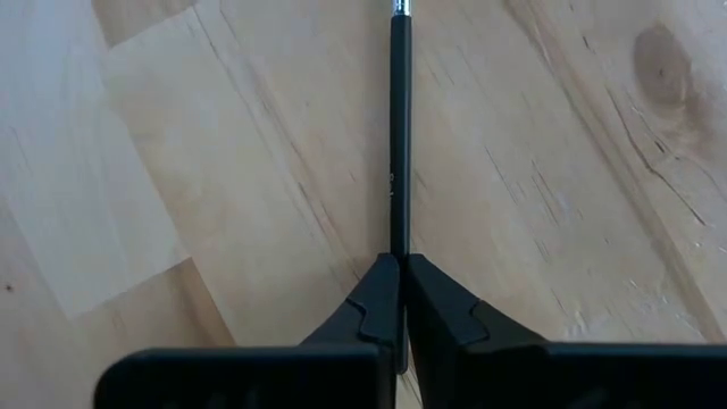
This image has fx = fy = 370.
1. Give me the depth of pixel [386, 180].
9.8 cm, roughly.
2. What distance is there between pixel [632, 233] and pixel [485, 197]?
Roughly 4.1 cm.
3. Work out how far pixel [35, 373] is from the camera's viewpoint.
Approximately 9.9 cm.
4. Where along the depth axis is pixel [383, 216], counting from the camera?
About 9.9 cm.
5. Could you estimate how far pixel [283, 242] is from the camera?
Its depth is about 9.9 cm.
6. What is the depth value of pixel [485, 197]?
Somewhere near 9.9 cm.
